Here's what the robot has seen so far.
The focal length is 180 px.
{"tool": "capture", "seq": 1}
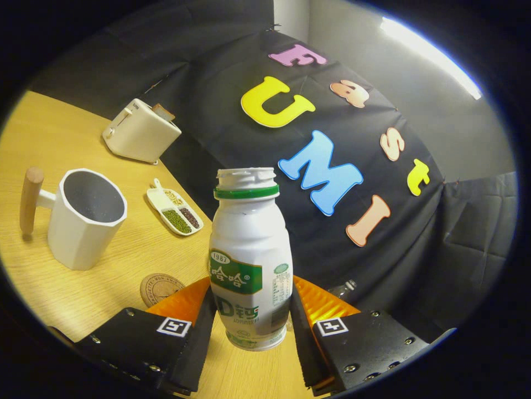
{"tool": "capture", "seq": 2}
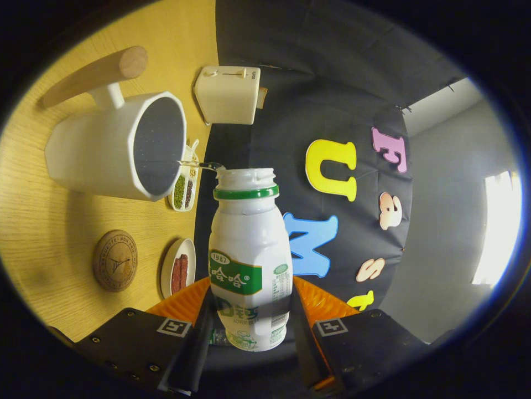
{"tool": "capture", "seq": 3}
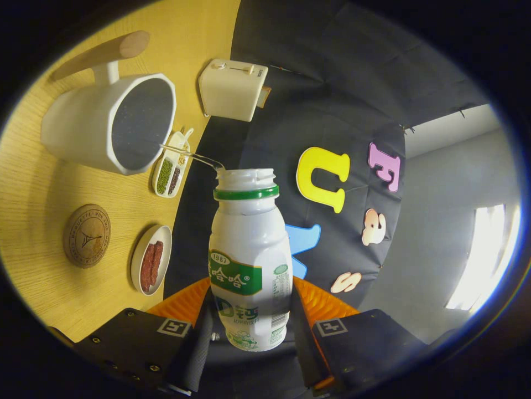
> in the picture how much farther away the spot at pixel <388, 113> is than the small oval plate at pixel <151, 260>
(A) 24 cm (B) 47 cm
(B)
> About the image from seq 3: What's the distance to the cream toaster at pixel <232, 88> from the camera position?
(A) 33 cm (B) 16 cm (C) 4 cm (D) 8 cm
(A)
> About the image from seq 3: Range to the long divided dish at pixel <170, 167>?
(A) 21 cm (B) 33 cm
(B)
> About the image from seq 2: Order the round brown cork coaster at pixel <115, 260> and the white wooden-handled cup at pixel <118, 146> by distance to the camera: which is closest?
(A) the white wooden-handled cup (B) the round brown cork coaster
(A)
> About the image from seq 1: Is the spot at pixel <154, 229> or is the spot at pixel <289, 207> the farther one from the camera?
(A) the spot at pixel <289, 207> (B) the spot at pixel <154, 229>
(A)
